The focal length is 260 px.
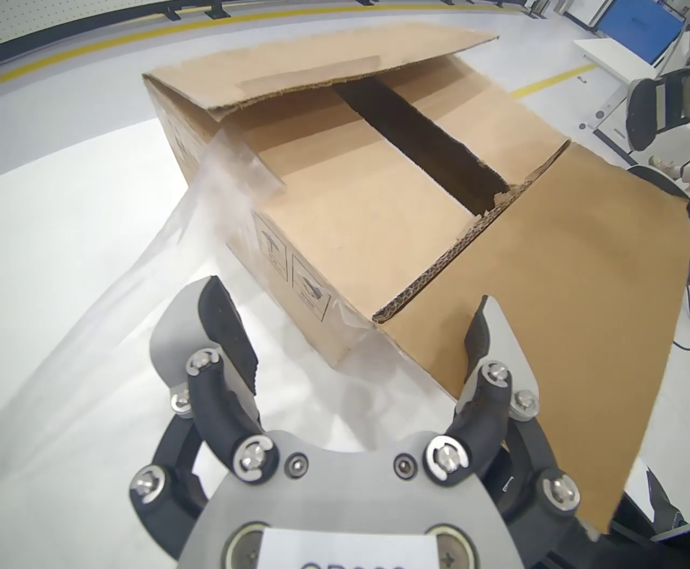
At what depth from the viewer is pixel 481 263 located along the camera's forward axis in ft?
0.50

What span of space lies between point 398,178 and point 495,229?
7.2 centimetres

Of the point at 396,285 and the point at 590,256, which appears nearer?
the point at 396,285

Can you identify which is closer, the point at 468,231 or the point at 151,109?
the point at 468,231

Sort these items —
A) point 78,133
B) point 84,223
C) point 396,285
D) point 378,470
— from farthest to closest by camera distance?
1. point 78,133
2. point 84,223
3. point 396,285
4. point 378,470

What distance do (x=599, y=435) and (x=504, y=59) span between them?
135.90 inches

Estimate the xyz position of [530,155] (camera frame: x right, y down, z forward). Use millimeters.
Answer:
(162, -118, 227)

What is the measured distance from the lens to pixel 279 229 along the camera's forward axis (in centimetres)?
14.0

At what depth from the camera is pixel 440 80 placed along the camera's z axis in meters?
0.26

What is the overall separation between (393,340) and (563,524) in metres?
0.08

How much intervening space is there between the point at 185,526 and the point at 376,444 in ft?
0.73

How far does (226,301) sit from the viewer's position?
0.10 metres

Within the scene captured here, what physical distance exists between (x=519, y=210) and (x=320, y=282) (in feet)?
0.49

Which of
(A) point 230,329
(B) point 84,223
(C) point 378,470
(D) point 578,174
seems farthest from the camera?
(B) point 84,223

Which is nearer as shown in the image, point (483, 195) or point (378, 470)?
point (378, 470)

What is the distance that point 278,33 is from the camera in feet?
5.55

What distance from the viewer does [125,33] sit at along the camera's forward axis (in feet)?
4.53

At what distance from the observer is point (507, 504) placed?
2.51 inches

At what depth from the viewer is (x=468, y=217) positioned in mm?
170

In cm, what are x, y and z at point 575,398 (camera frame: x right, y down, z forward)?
(11.6, 5.9, 12.6)

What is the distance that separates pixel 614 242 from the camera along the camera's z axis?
0.18 metres

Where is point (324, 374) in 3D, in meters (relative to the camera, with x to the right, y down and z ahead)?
(-0.028, 0.092, 0.264)

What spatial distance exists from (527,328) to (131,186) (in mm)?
438
